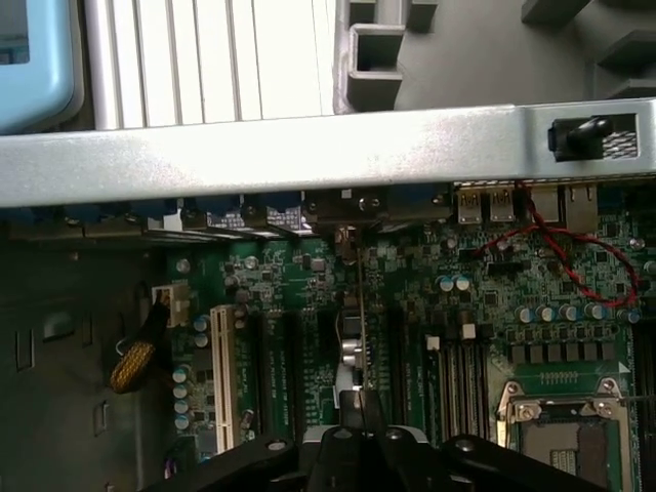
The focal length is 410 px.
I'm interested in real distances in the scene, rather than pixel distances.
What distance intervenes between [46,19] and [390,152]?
0.243 meters

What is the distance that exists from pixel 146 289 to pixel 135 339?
5.6cm

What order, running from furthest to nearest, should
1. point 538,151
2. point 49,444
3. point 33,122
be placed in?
point 33,122 > point 49,444 > point 538,151

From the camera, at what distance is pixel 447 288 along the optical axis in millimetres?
232

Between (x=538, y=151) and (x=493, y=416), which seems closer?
(x=538, y=151)

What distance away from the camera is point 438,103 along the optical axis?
0.248m

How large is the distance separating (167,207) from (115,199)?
32mm

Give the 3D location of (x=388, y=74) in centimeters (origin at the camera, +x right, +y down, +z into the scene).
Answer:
(3.3, -9.5, 21.7)

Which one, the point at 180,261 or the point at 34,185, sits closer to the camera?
the point at 34,185

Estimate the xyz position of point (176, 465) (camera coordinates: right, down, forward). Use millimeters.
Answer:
(-82, 117, 218)

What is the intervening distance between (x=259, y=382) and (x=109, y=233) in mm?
141

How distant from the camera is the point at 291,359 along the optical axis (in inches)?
9.54

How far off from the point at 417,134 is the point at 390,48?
0.536 ft

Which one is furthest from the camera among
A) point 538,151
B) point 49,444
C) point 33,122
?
point 33,122

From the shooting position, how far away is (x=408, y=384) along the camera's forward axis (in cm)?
24.0

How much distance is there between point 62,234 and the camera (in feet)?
0.444

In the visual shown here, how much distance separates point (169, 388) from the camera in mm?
244

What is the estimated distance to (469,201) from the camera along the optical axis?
0.732ft

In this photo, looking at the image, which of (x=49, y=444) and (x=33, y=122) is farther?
(x=33, y=122)

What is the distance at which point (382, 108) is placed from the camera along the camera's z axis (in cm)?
25.0

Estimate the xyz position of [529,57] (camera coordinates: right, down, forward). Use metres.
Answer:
(0.125, -0.119, 0.247)

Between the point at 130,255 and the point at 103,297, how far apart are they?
0.032m

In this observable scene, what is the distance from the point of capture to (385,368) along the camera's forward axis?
0.788 ft
